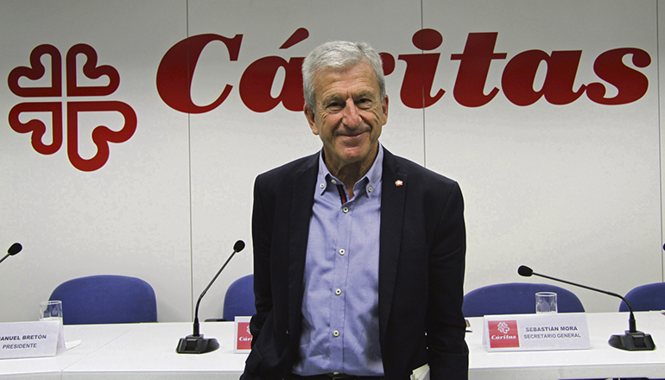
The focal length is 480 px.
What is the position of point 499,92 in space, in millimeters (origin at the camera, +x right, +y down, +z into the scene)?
(1211, -704, 3508)

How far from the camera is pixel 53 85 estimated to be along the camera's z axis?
3.56 metres

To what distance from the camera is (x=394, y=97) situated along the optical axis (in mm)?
3520

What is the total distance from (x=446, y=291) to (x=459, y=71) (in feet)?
8.42

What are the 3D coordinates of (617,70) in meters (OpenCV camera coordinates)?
(2.06, -0.86, 3.50)

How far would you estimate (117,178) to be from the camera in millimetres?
3580

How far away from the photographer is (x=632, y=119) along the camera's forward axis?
11.5ft

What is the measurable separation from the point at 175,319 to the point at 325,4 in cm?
256

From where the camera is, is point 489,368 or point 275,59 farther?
point 275,59

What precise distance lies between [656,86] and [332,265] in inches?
132

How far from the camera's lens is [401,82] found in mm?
3521

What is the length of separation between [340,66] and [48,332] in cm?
174

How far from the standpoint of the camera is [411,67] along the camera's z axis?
11.5 feet

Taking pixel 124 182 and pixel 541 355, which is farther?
pixel 124 182

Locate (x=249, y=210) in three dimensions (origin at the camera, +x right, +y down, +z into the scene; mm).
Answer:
(-613, 149, 3561)

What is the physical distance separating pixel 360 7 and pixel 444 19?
614 millimetres

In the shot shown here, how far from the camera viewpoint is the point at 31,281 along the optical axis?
142 inches

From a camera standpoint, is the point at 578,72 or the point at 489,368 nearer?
the point at 489,368

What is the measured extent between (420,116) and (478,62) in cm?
56

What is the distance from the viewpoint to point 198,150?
357 cm

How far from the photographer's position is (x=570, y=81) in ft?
11.5
